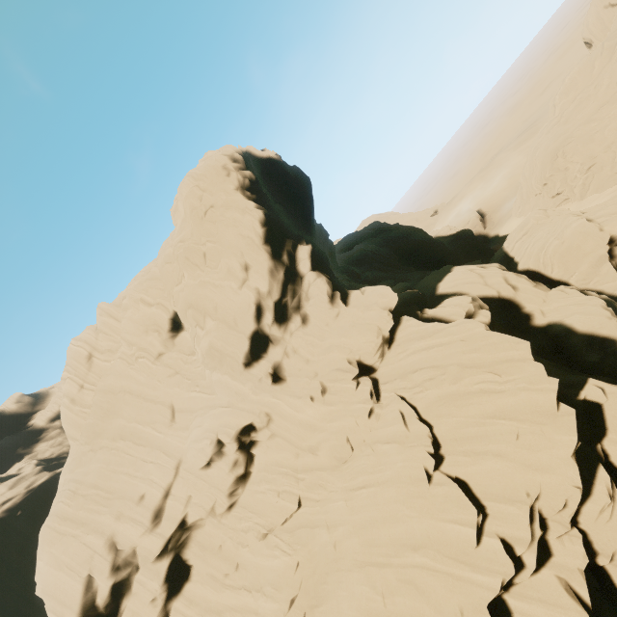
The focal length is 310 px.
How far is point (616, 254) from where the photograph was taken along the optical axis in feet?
100

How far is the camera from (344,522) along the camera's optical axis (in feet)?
56.3

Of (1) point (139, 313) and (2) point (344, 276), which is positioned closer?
(1) point (139, 313)

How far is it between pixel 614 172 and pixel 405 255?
33580mm

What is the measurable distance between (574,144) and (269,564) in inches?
2652

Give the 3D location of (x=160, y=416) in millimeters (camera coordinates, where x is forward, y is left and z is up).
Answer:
(26094, 12517, -9174)

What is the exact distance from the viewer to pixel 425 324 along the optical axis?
786 inches

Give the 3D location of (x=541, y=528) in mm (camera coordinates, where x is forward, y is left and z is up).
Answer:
(12766, -9634, -9115)

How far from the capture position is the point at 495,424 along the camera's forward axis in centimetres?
1473

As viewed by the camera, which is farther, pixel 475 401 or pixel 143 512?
pixel 143 512

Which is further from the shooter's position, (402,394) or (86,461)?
(86,461)

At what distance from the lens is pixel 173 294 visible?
25.2 m

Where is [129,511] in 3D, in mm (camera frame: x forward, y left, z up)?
(22625, 13115, -14883)

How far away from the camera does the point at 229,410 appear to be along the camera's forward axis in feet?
73.3

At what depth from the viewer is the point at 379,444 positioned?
685 inches

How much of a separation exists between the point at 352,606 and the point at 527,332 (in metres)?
22.0

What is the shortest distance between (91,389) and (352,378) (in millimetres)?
28597

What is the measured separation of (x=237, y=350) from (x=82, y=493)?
1780 centimetres

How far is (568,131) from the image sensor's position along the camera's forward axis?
49.5m

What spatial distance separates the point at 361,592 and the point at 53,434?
90170 millimetres

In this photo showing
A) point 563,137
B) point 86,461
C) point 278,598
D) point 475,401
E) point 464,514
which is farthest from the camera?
point 563,137

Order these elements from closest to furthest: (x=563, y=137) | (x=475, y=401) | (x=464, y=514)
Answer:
(x=464, y=514), (x=475, y=401), (x=563, y=137)

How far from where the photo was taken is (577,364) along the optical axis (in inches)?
859
